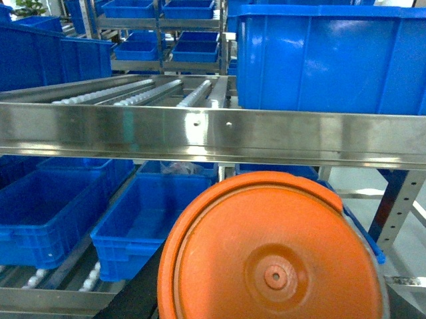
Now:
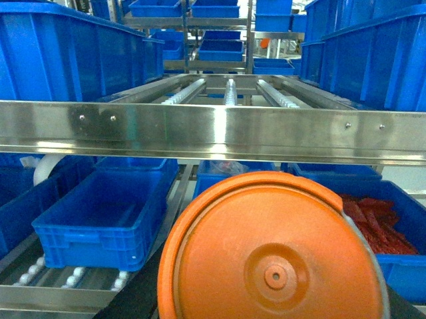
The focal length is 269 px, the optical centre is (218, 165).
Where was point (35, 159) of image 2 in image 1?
out of view
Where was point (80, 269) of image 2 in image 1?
out of view
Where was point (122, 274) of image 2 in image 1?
[39, 271]
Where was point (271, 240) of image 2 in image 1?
moved
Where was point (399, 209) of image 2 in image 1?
hidden
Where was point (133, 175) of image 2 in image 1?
[75, 174]
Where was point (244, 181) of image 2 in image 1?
moved
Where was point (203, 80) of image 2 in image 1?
[150, 80]
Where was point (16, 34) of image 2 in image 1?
out of view
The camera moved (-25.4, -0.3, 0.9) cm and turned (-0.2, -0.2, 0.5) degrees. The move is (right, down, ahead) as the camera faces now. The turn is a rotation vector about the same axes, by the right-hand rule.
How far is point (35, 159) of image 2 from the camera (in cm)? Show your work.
Match in image 1: out of view, so can't triangulate
Depth by eye ≈ 116.7 cm
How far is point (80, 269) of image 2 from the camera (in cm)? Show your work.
Match in image 1: out of view, so can't triangulate
Depth by eye ≈ 83.8 cm
